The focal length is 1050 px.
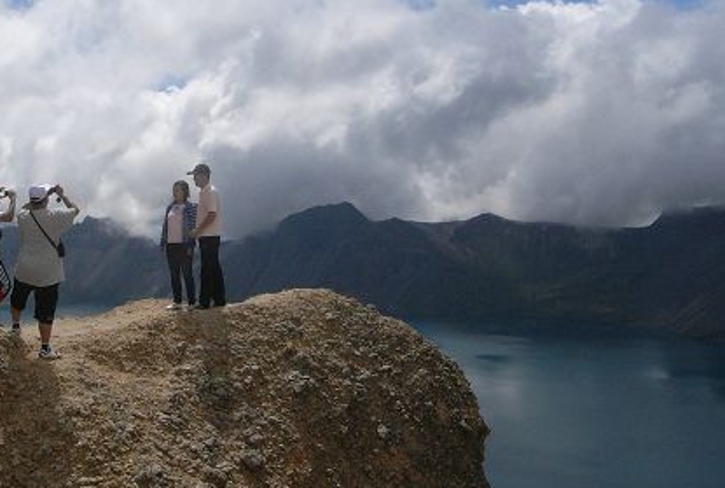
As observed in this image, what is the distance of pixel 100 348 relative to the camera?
20.2m

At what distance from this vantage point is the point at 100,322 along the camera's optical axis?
75.0 feet

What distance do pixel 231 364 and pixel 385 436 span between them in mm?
3734

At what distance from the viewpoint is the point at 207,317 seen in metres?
22.2

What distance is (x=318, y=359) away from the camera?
74.3 feet

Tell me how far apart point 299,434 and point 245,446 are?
145 cm

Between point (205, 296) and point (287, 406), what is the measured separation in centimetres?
288

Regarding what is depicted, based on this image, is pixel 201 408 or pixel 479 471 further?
pixel 479 471

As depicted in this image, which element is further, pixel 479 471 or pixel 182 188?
pixel 479 471

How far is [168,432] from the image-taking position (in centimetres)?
1905

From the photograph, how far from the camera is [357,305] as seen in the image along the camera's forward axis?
2479 centimetres

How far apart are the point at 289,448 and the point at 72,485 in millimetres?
4943

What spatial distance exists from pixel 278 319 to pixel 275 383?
1.76 m

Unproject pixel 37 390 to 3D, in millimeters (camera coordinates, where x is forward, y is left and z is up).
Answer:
(18292, 5760, -2607)

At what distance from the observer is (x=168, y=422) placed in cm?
1923

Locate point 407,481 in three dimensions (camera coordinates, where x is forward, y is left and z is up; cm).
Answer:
(2258, -86, -489)

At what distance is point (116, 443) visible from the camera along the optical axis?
18.2 metres

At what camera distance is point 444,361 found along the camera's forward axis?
2529 cm

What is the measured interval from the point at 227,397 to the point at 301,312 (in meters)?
3.31

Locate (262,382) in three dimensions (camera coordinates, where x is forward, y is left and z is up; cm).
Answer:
(2148, 206, -278)
